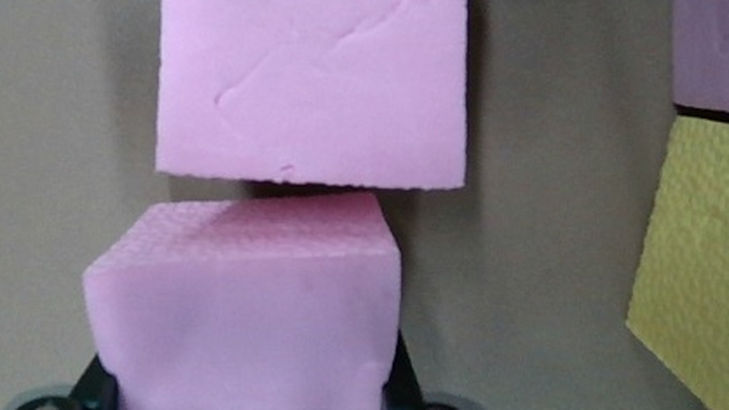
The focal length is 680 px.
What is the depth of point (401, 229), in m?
0.189
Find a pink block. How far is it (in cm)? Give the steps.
Pixel: (248, 351)
Edge pixels: (114, 375), (391, 361)
Span in pixels = √((391 - 114)² + (375 - 361)²) = 277 px
Physical span ≈ 5.2 cm
Depth = focal length · physical span / span in pixels = 680 · 5.2 / 277 = 12.8 cm
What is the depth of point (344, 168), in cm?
12.8
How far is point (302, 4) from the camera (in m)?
0.125
